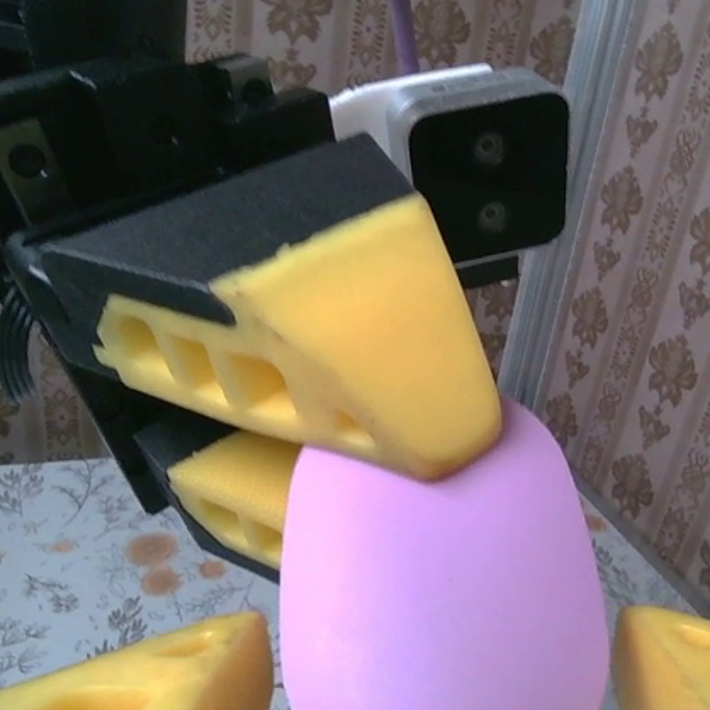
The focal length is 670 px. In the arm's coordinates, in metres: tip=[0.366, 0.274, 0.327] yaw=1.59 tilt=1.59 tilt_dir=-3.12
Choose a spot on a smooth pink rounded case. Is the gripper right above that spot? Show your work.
Smooth pink rounded case: pixel (444, 634)
Going straight down, the gripper lands at: (444, 641)
Offset right in the image ≈ -0.002 m
Offset up in the image ≈ -0.013 m
Image right, in the arm's axes = (cos(yaw), sin(yaw)) = (cos(1.59), sin(1.59)) = (-0.019, 1.000)
Image up, in the arm's axes = (-sin(yaw), cos(yaw)) = (-1.000, -0.019)
Move = offset right * image right + offset up * image up = -0.002 * (-0.019, 1.000) + (-0.013) * (-1.000, -0.019) = (0.013, -0.002) m
Goal = tip + move = (0.366, 0.274) + (0.013, -0.002) = (0.379, 0.272) m
Length of the move = sqrt(0.013^2 + (-0.002)^2) = 0.013 m
Lined up (within 0.02 m)? 0.013 < 0.02, so yes
